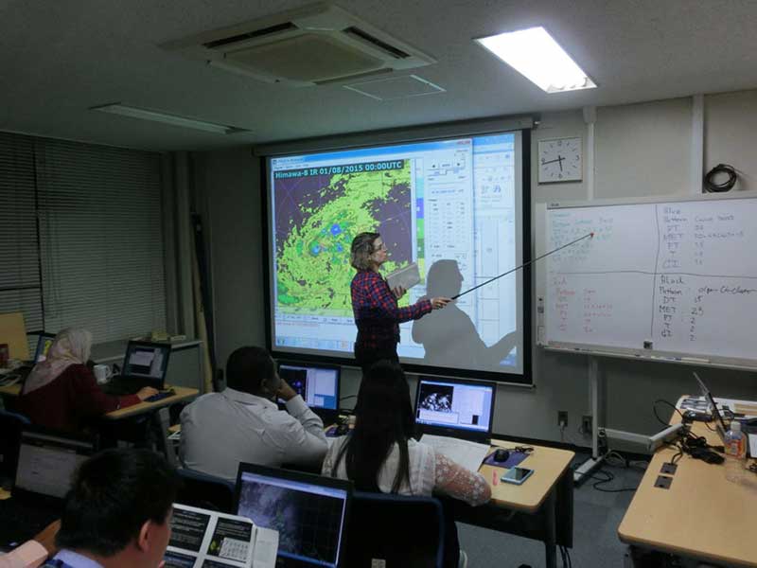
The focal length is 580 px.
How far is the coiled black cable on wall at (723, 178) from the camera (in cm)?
373.9
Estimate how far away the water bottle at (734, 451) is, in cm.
240.8
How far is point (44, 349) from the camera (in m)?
4.465
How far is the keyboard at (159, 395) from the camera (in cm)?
380.9
